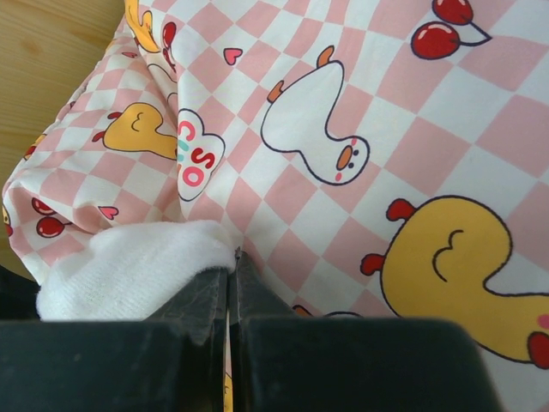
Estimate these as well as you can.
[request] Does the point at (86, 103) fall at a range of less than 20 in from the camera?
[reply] yes
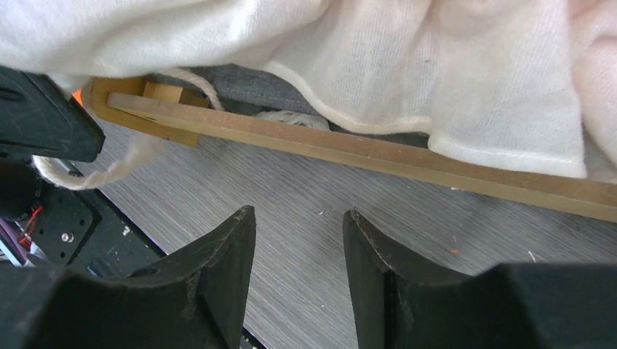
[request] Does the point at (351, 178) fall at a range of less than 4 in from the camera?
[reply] no
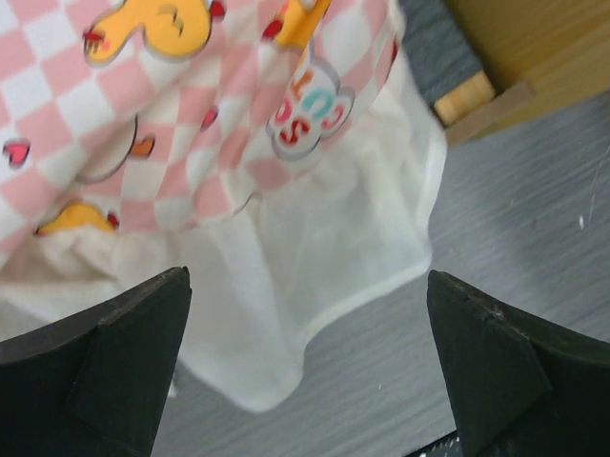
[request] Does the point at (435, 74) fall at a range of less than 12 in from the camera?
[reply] yes
